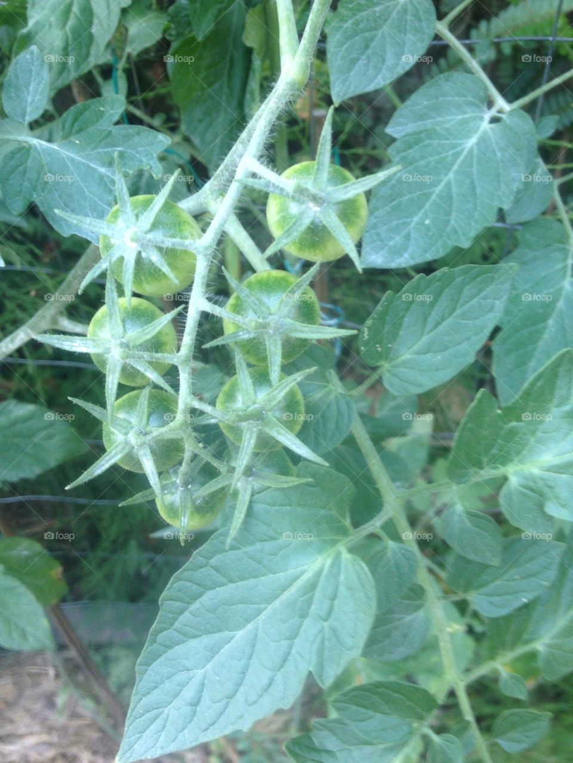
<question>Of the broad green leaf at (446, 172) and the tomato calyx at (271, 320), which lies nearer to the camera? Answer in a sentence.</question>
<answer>Comparing how far the broad green leaf at (446, 172) and the tomato calyx at (271, 320) are from the camera, the nearer is the tomato calyx.</answer>
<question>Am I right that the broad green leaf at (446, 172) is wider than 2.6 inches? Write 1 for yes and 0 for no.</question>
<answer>0</answer>
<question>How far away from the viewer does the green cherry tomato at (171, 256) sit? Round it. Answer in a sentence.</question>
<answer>The photo places the green cherry tomato at (171, 256) at a depth of 8 inches.</answer>
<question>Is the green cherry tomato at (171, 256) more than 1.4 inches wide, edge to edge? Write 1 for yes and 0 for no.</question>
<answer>0</answer>
